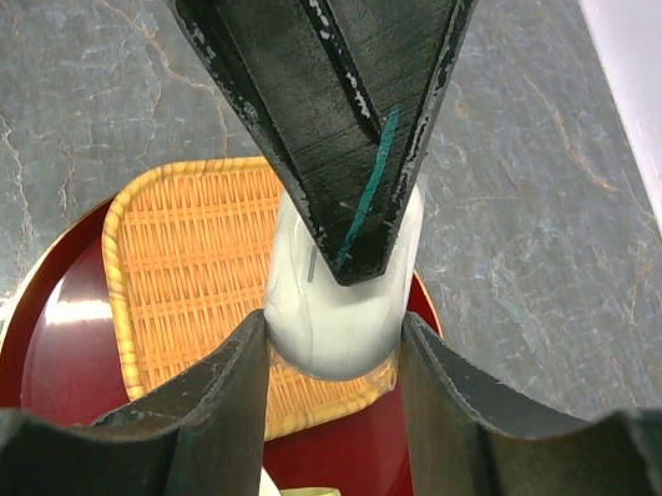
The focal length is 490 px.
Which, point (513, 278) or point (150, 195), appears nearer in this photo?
point (150, 195)

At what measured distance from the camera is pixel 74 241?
0.319 meters

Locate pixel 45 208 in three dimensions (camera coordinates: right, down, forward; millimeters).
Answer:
(-197, -27, 340)

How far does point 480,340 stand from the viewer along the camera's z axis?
0.431 m

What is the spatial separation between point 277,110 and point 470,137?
45.1 centimetres

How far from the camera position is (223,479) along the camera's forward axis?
85 mm

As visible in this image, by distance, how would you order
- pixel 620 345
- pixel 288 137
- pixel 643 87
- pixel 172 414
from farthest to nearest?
1. pixel 643 87
2. pixel 620 345
3. pixel 288 137
4. pixel 172 414

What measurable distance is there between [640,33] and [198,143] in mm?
615

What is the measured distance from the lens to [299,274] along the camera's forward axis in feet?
0.417

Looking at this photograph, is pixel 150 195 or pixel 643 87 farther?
pixel 643 87

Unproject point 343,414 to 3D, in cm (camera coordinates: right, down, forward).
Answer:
(0.9, 11.5, 33.4)

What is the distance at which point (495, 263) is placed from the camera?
46.9 centimetres

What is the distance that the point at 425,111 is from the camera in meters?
0.101

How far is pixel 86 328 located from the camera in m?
0.315

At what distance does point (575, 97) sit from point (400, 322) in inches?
23.78

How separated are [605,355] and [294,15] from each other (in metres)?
0.499

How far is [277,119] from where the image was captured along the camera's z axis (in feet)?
0.353

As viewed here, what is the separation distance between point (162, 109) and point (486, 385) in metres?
0.377

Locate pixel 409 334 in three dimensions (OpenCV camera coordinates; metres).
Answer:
(0.021, 0.023, 0.127)

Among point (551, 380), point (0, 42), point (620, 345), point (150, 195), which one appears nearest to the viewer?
point (150, 195)

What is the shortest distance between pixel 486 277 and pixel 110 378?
32.9 centimetres

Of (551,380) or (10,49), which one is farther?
(551,380)

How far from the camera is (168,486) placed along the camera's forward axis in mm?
59
